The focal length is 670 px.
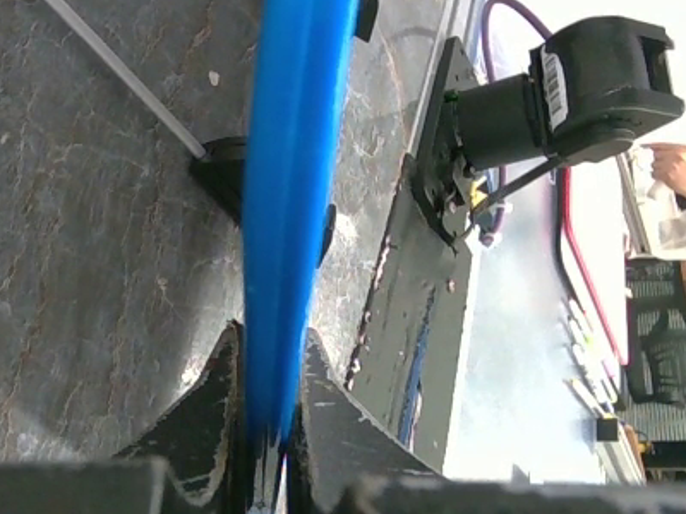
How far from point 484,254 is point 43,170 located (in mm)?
423

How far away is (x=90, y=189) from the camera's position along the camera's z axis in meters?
0.212

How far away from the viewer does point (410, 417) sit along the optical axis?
38.8 centimetres

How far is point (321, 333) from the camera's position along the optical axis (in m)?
0.326

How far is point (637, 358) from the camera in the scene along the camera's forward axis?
4.244 m

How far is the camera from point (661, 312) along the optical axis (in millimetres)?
4107

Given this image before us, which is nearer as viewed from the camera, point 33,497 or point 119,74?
point 33,497

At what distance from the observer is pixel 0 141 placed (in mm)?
186

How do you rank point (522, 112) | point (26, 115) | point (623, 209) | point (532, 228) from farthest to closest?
1. point (623, 209)
2. point (532, 228)
3. point (522, 112)
4. point (26, 115)

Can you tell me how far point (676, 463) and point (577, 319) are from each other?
3857 millimetres

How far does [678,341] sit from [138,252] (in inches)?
177.40

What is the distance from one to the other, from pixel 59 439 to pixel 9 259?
5.4 centimetres

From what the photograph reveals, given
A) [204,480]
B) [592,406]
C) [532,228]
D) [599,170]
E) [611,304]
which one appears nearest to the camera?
[204,480]

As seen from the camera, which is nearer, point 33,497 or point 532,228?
point 33,497

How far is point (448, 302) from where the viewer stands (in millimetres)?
471

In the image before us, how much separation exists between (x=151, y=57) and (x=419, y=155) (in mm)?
253

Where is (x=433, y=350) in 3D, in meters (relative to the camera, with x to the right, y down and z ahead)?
(0.056, 0.059, 0.434)

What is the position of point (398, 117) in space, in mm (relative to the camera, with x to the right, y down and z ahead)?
(37, -94, 459)

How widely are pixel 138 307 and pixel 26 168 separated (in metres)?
0.059

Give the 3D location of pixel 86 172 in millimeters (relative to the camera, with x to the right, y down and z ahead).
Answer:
(-84, -28, 212)

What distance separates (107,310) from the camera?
21.1 centimetres

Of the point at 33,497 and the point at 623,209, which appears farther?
the point at 623,209

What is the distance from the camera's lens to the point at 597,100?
435 millimetres
